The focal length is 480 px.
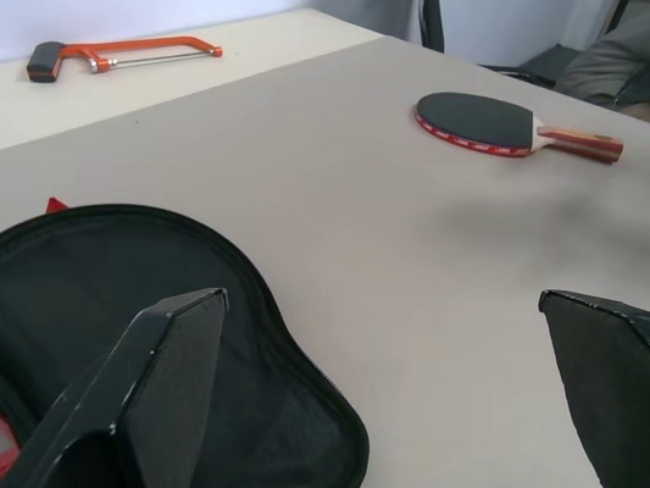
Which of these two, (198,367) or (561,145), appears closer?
(198,367)

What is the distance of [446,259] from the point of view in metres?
0.36

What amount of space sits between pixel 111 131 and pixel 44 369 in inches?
10.61

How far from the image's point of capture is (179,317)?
0.08 metres

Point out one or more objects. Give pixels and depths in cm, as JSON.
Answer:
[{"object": "paddle", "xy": [493, 122], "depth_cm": 54.7}]

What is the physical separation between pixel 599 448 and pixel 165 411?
0.07 meters

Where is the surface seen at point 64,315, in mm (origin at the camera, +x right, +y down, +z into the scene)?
(-148, 41, 276)

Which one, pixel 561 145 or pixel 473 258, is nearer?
pixel 473 258

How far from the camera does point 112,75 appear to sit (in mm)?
560

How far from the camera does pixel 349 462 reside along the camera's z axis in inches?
9.22

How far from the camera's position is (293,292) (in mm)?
319

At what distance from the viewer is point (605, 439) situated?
75 mm

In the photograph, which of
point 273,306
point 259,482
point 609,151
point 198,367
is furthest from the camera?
point 609,151

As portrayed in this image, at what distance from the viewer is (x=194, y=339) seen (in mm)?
82

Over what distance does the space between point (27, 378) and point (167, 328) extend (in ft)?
0.71

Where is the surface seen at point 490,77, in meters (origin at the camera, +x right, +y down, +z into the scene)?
(0.241, -0.242, 0.696)

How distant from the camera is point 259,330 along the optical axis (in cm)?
28.9

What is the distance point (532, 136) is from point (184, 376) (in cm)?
54.1
